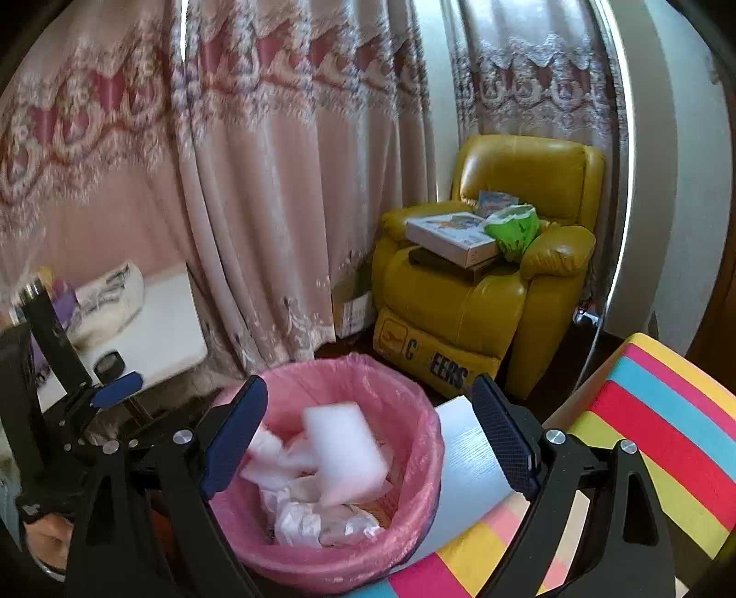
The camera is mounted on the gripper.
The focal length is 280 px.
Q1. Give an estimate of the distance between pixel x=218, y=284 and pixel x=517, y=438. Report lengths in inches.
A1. 37.9 inches

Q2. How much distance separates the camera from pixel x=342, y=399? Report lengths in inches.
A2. 13.1 inches

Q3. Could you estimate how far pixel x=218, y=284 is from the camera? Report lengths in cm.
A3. 85.3 centimetres

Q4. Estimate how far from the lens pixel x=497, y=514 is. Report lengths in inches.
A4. 6.8 inches

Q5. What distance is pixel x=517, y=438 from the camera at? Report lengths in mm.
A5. 72 millimetres

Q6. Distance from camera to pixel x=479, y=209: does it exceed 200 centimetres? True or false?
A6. false

